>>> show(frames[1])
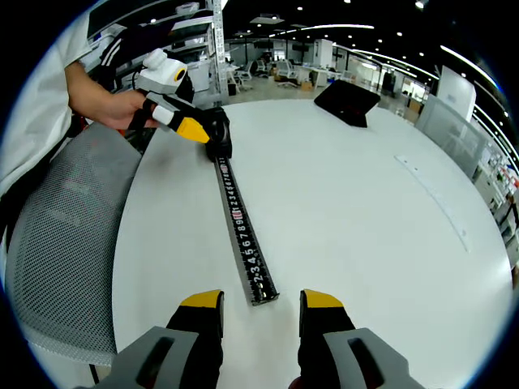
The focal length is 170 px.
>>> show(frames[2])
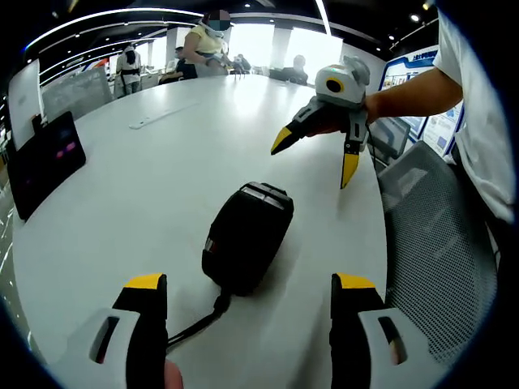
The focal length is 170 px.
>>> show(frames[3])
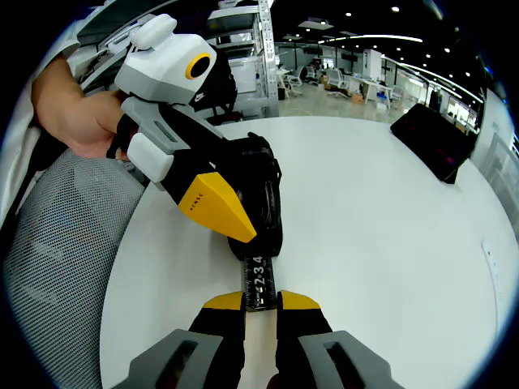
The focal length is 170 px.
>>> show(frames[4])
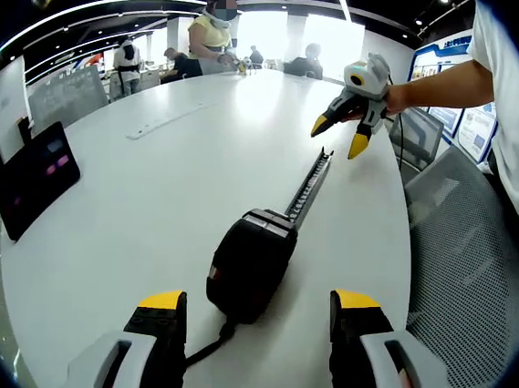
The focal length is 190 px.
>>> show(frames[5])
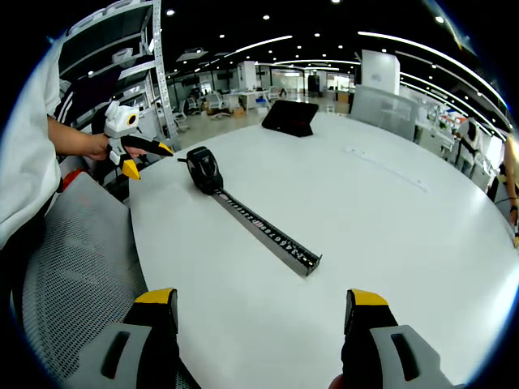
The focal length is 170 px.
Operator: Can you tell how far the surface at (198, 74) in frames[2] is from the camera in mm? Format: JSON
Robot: {"value_mm": 1161}
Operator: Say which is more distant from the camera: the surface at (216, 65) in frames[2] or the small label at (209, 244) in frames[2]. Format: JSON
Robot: {"value": "surface at (216, 65) in frames[2]"}
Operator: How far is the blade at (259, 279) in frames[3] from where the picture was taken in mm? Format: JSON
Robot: {"value_mm": 119}
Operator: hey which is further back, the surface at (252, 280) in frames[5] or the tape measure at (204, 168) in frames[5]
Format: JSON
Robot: {"value": "tape measure at (204, 168) in frames[5]"}
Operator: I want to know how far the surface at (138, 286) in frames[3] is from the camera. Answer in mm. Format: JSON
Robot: {"value_mm": 135}
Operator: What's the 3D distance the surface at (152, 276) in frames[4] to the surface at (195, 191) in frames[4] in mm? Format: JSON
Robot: {"value_mm": 139}
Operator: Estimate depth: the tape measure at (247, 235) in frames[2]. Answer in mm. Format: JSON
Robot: {"value_mm": 102}
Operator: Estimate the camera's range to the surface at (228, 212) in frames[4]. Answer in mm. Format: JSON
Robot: {"value_mm": 246}
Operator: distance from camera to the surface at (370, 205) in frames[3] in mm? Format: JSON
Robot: {"value_mm": 182}
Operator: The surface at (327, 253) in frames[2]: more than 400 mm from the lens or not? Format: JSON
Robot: {"value": false}
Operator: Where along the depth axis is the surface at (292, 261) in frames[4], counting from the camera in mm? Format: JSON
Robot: {"value_mm": 200}
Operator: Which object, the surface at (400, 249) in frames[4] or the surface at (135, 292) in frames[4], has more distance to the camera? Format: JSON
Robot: {"value": "surface at (400, 249) in frames[4]"}
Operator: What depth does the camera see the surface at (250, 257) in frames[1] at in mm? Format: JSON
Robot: {"value_mm": 166}
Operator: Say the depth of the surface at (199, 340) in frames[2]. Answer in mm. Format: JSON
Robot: {"value_mm": 104}
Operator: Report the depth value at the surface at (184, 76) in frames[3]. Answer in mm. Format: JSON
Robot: {"value_mm": 90}
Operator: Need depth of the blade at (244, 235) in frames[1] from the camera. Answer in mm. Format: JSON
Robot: {"value_mm": 184}
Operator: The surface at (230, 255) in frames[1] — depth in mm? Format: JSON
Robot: {"value_mm": 182}
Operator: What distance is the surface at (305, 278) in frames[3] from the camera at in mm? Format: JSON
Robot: {"value_mm": 138}
